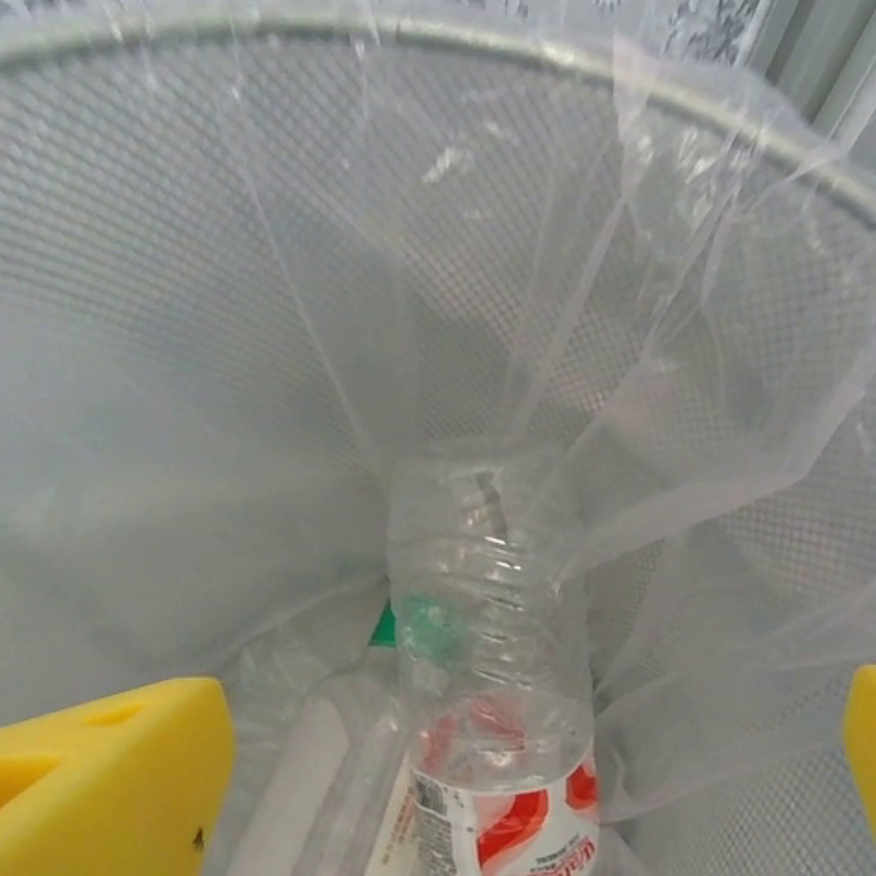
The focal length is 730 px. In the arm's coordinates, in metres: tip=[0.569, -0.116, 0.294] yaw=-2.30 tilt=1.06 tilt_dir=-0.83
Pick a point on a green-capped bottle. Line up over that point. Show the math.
Green-capped bottle: at (402, 625)
Spot straight below the gripper: (452, 846)
Error right in the image ≈ -0.021 m
Error up in the image ≈ 0.063 m
Image right, in the arm's axes = (cos(yaw), sin(yaw)) = (cos(-2.30), sin(-2.30)) = (-0.666, -0.746)
Image up, in the arm's axes = (-sin(yaw), cos(yaw)) = (0.746, -0.666)
Move = error right · image right + error up · image up = -0.021 · (-0.666, -0.746) + 0.063 · (0.746, -0.666) = (0.061, -0.026) m
Goal = tip + move = (0.569, -0.116) + (0.061, -0.026) = (0.630, -0.142) m
Distance to move = √(0.061² + (-0.026)²) = 0.066 m
Lined up before the move (within 0.02 m)? 0.066 ≥ 0.02, so no
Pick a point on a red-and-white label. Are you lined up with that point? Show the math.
Red-and-white label: at (510, 828)
Spot straight below the gripper: (452, 846)
Error right in the image ≈ 0.019 m
Error up in the image ≈ 0.005 m
Image right, in the arm's axes = (cos(yaw), sin(yaw)) = (cos(-2.30), sin(-2.30)) = (-0.666, -0.746)
Image up, in the arm's axes = (-sin(yaw), cos(yaw)) = (0.746, -0.666)
Move = error right · image right + error up · image up = 0.019 · (-0.666, -0.746) + 0.005 · (0.746, -0.666) = (-0.009, -0.018) m
Goal = tip + move = (0.569, -0.116) + (-0.009, -0.018) = (0.560, -0.134) m
Distance to move = √((-0.009)² + (-0.018)²) = 0.02012 m
Lined up (within 0.02 m)? 0.02012 ≥ 0.02, so no
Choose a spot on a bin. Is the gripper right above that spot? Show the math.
Bin: at (158, 358)
Spot straight below the gripper: (452, 846)
Error right in the image ≈ -0.086 m
Error up in the image ≈ 0.098 m
Image right, in the arm's axes = (cos(yaw), sin(yaw)) = (cos(-2.30), sin(-2.30)) = (-0.666, -0.746)
Image up, in the arm's axes = (-sin(yaw), cos(yaw)) = (0.746, -0.666)
Move = error right · image right + error up · image up = -0.086 · (-0.666, -0.746) + 0.098 · (0.746, -0.666) = (0.130, -0.001) m
Goal = tip + move = (0.569, -0.116) + (0.130, -0.001) = (0.699, -0.117) m
Distance to move = √(0.130² + (-0.001)²) = 0.130 m
Lined up (within 0.02 m)? 0.130 ≥ 0.02, so no
